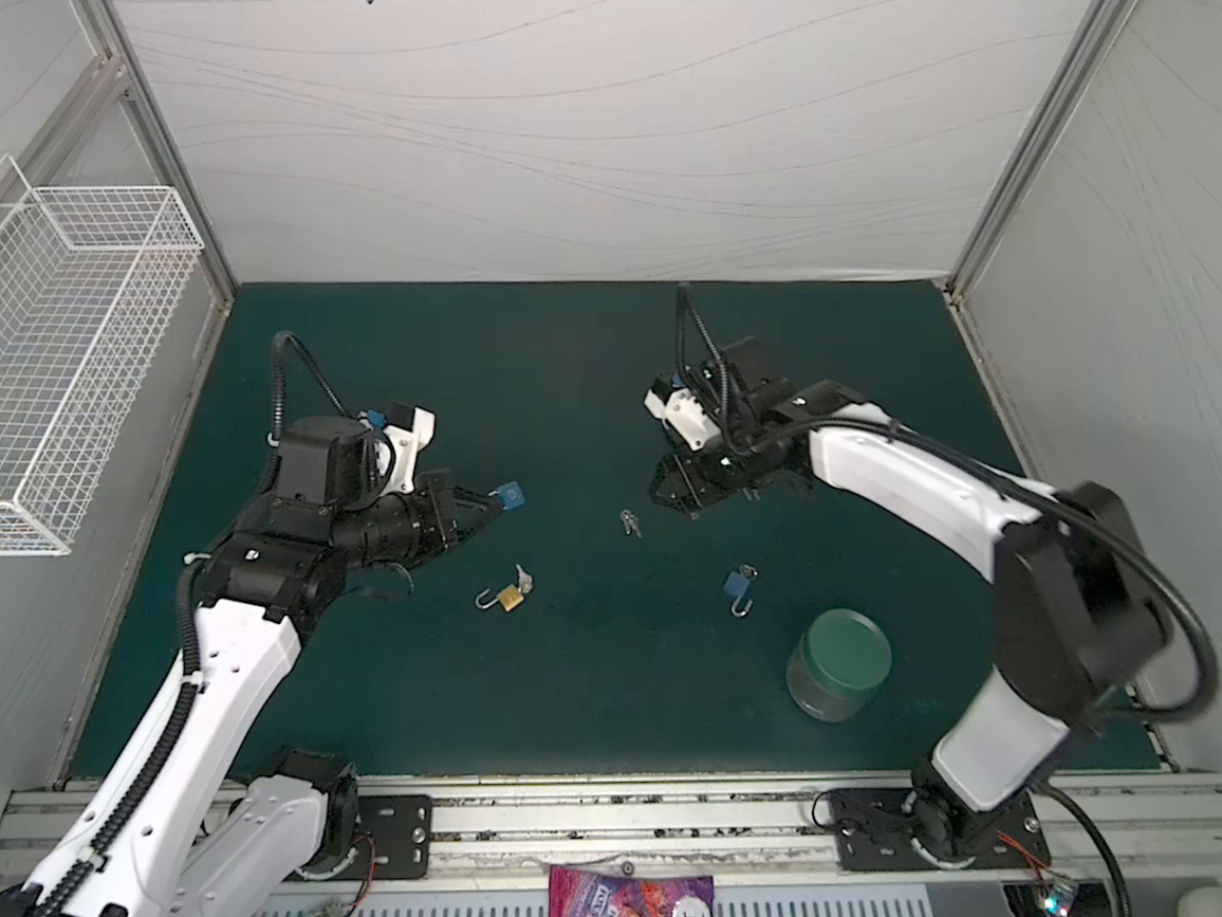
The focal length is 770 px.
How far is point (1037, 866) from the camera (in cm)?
73.4
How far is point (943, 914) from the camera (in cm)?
71.8
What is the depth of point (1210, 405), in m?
0.803
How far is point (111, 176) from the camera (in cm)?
96.7
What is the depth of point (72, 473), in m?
0.610
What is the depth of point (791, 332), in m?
1.203
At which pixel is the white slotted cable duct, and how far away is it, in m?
(857, 913), 0.718 m
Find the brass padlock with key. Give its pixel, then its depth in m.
(511, 599), 0.902 m
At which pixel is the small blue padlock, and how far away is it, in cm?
(738, 583), 91.7 cm
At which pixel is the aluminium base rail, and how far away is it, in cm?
(492, 827), 76.3 cm
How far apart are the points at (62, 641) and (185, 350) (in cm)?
47.3
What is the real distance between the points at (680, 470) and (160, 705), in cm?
50.1
